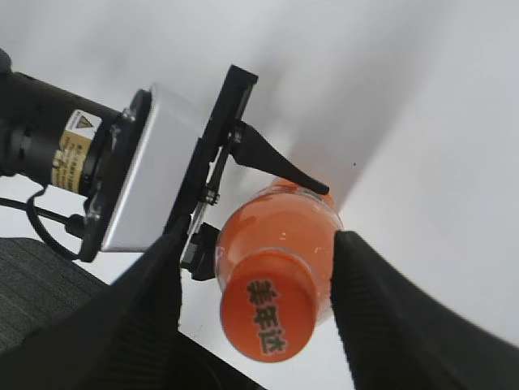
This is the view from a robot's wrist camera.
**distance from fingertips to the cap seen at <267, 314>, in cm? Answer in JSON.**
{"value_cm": 1.5}

